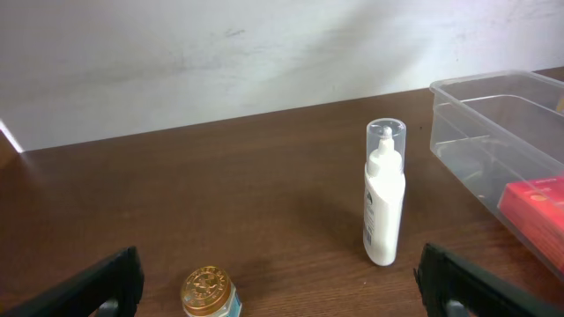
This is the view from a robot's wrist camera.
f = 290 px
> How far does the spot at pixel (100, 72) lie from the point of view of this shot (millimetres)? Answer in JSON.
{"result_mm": 561}
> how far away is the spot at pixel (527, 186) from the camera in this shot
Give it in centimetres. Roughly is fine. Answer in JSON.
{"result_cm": 26}
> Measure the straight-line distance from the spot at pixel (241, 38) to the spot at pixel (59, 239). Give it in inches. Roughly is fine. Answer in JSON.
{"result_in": 17}
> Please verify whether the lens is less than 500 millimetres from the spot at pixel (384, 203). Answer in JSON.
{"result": true}
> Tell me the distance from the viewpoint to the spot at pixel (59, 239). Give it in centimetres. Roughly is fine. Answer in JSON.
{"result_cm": 37}
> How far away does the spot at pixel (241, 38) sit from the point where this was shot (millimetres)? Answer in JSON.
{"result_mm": 547}
